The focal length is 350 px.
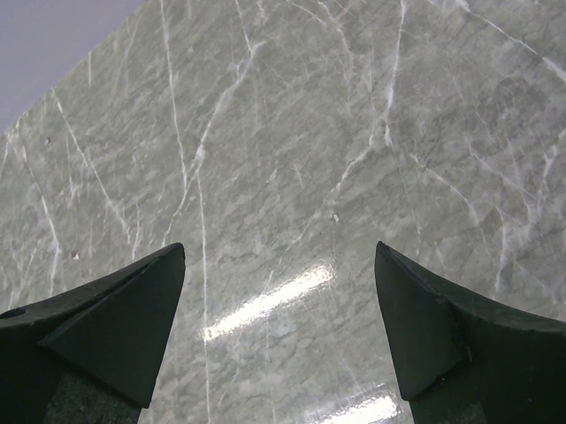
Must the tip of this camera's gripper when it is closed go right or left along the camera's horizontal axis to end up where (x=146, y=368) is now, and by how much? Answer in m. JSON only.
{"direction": "left", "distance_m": 0.041}

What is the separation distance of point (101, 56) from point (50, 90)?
0.114m

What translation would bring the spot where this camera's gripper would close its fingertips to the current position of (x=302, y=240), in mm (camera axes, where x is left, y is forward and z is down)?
(-17, 196, 12)

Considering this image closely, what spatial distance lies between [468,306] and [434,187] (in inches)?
9.59

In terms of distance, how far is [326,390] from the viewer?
1.031ft

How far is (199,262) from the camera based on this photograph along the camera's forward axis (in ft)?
1.275

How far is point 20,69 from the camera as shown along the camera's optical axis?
1.674 feet

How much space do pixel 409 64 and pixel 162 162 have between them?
0.995 feet

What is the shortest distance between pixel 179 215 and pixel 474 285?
31.3 cm

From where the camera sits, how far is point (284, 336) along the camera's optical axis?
0.337m

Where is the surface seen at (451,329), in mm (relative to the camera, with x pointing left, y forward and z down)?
(-36, 77, 27)

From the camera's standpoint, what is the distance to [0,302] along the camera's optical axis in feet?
1.694

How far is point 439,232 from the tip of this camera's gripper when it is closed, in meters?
0.200

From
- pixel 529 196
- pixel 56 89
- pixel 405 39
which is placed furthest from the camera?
pixel 56 89

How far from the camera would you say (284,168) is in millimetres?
366

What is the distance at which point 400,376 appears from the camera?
115 millimetres

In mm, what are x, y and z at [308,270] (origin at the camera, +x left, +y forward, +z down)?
(-17, 338, 59)

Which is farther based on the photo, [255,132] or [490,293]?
[255,132]

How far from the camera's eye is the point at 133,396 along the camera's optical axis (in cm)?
10.2

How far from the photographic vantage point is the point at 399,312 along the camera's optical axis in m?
0.114

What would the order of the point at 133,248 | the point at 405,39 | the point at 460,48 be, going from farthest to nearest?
the point at 133,248 → the point at 405,39 → the point at 460,48

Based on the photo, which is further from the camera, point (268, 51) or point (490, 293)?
point (268, 51)

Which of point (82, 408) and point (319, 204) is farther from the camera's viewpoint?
point (319, 204)

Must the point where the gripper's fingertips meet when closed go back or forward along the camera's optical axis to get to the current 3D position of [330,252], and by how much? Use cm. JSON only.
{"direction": "forward", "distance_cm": 18.4}

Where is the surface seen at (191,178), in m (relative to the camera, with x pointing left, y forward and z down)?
(0.117, 0.412, -0.037)

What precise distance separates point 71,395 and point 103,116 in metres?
0.501

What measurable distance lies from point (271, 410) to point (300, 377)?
4.5cm
